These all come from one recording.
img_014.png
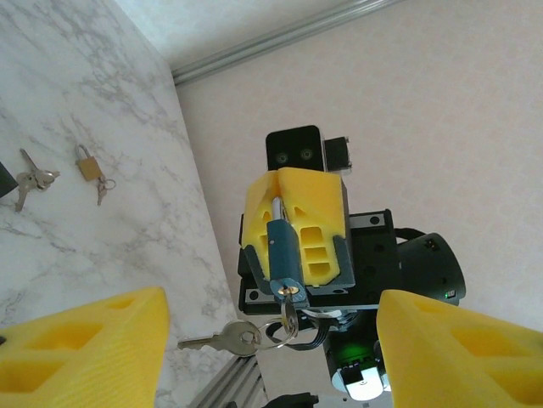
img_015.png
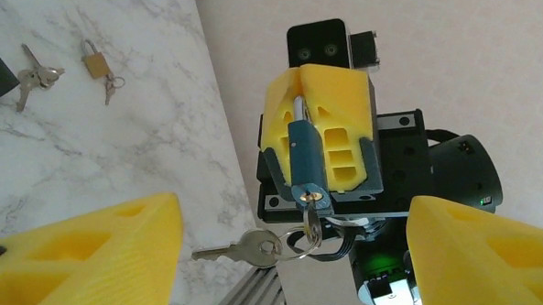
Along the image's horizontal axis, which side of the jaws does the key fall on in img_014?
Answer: Left
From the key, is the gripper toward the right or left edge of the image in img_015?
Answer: Right
